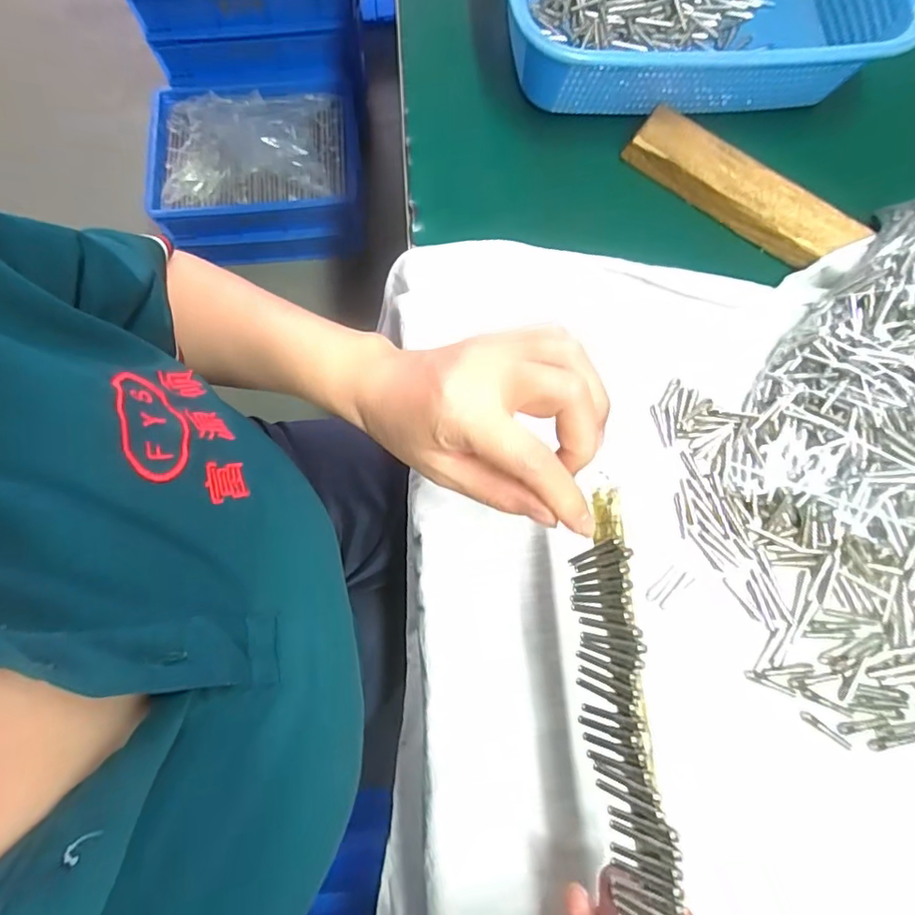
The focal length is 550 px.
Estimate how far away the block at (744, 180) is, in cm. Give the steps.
Opposite edges: (637, 131), (836, 250)
True span: about 16.6 cm
Apparent span = sqrt((836 - 637)^2 + (250 - 131)^2) = 232 px
Depth = focal length * true span / apparent span = 550 * 16.6 / 232 = 39.4 cm
